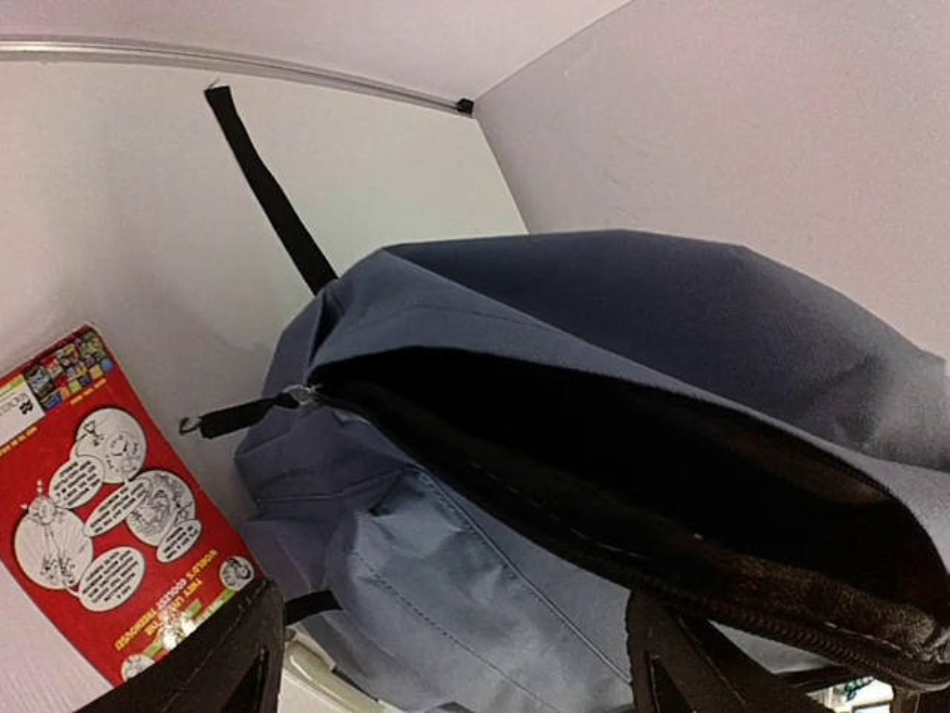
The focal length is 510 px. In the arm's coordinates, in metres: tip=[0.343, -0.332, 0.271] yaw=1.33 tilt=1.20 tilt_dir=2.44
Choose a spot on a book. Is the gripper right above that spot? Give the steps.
Book: pixel (123, 553)
Going straight down, the gripper lands at: (146, 580)
Gap right in the picture ≈ -0.017 m
Gap up in the picture ≈ 0.013 m
Picture right, in the arm's axes = (cos(yaw), sin(yaw)) = (cos(1.33), sin(1.33)) = (0.238, 0.971)
Picture up, in the arm's axes = (-sin(yaw), cos(yaw)) = (-0.971, 0.238)
Move = gap right × picture right + gap up × picture up = -0.017 × (0.238, 0.971) + 0.013 × (-0.971, 0.238) = (-0.017, -0.013) m
Target = tip + move = (0.343, -0.332) + (-0.017, -0.013) = (0.326, -0.345) m
Distance to move = √((-0.017)² + (-0.013)²) = 0.021 m
Lined up (within 0.02 m)? 0.021 ≥ 0.02, so no
